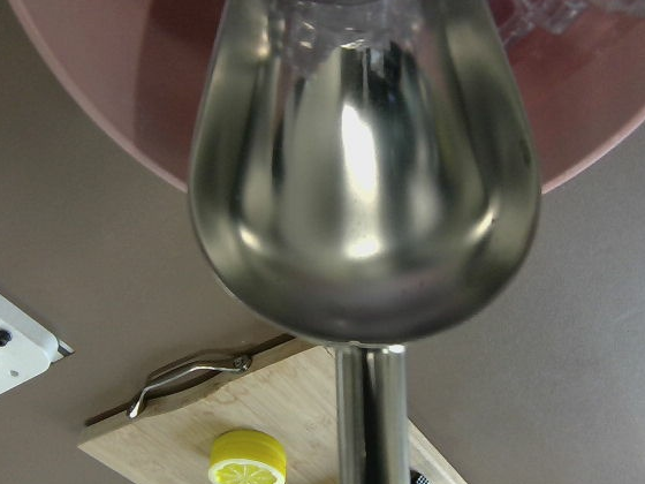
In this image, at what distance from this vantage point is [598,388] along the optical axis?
1.263 ft

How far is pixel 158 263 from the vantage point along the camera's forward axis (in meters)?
0.328

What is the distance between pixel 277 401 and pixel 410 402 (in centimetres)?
10.2

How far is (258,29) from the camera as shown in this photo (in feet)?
0.456

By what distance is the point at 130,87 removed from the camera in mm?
179

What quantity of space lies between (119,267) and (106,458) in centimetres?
19.7

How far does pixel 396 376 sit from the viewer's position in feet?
0.436

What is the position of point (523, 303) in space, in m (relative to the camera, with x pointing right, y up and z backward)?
(0.127, -0.039, -0.336)

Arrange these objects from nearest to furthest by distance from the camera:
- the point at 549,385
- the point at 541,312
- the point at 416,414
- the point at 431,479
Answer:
the point at 541,312 → the point at 549,385 → the point at 416,414 → the point at 431,479

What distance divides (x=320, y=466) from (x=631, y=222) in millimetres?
293

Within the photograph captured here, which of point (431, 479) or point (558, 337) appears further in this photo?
point (431, 479)

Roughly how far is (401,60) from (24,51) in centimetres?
20.3

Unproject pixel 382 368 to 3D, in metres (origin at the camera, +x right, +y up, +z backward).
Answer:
(0.015, -0.031, -0.131)

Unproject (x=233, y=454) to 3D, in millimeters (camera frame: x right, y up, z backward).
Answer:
(-66, -157, -392)

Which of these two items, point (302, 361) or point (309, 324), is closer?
point (309, 324)

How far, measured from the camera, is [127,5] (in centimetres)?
18.2

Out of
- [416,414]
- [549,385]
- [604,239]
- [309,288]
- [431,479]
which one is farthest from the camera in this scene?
[431,479]

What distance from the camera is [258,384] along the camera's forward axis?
0.369 meters

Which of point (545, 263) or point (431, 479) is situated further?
point (431, 479)

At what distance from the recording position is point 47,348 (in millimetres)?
366

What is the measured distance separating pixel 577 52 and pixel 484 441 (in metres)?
0.341

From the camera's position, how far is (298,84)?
13.5 centimetres
